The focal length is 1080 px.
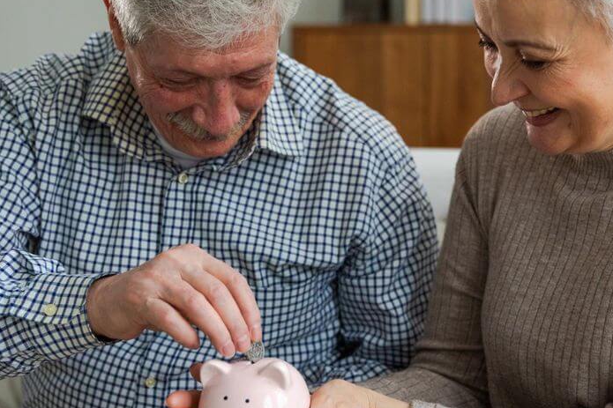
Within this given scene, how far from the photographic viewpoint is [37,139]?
1.51 metres

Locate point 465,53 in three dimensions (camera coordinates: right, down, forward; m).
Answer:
(0.60, -0.57, 4.02)

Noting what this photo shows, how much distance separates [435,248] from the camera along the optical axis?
1.59 m

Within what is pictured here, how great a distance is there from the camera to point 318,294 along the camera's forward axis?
156 centimetres

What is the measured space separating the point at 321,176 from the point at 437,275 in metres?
0.21

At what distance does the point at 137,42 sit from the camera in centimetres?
136

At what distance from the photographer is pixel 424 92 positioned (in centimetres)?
409

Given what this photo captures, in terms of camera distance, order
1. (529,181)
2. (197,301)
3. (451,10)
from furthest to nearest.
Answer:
(451,10), (529,181), (197,301)

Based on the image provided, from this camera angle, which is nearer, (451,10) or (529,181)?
(529,181)

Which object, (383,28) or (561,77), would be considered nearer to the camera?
(561,77)

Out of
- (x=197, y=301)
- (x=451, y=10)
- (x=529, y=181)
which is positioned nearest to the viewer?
(x=197, y=301)

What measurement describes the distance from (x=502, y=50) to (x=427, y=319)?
45 cm

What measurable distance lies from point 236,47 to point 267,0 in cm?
7

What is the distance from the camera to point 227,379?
116cm

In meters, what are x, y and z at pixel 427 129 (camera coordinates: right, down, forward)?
(0.46, -0.28, 4.12)

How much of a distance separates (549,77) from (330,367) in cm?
58

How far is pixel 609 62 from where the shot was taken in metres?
1.19

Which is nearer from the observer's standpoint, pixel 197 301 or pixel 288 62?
pixel 197 301

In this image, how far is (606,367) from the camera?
126 centimetres

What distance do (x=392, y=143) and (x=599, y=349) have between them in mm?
441

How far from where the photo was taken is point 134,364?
4.87ft

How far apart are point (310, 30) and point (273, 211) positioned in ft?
9.06

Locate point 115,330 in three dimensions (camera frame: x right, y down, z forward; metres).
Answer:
(-0.21, 0.14, 1.24)
